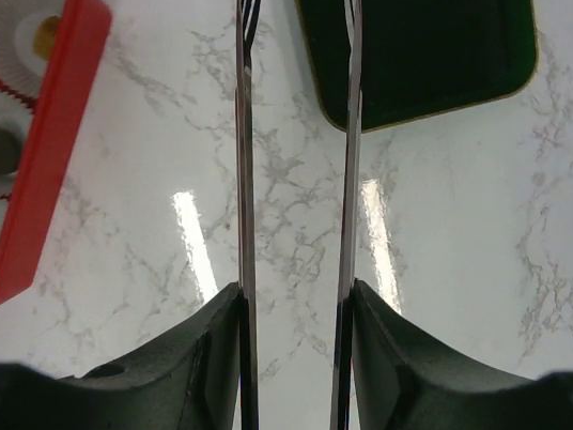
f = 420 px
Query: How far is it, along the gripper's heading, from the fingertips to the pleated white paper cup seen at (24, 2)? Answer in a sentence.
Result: The approach depth from the fingertips to the pleated white paper cup seen at (24, 2) is about 23.1 centimetres.
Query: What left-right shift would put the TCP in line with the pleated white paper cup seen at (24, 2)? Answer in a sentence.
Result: The lateral move that lines the hand up with the pleated white paper cup seen at (24, 2) is 19.1 centimetres left.
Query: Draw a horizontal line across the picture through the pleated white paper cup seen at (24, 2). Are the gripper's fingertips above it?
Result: No.
